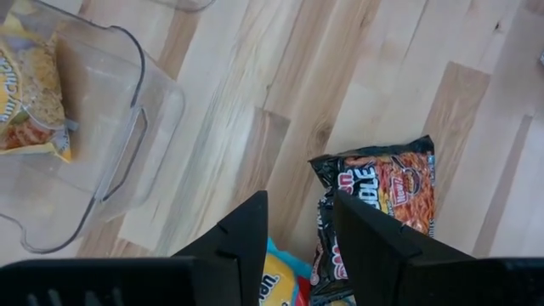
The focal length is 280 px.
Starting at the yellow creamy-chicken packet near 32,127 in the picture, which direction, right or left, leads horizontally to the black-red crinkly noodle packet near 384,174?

right

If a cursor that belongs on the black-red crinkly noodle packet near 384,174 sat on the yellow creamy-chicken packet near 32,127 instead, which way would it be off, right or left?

left

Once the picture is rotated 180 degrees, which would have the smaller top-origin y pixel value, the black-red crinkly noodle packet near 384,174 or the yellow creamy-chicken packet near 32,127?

the black-red crinkly noodle packet

